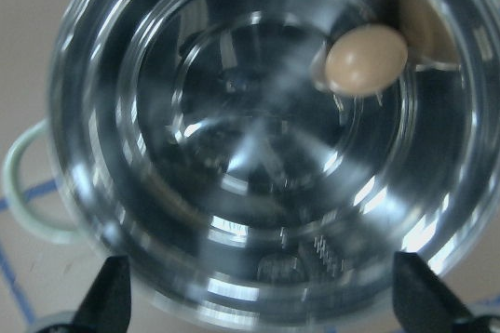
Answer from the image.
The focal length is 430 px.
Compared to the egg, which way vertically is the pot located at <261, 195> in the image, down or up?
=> Down.
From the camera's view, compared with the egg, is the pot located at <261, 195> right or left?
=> Left.
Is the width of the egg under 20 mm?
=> No.
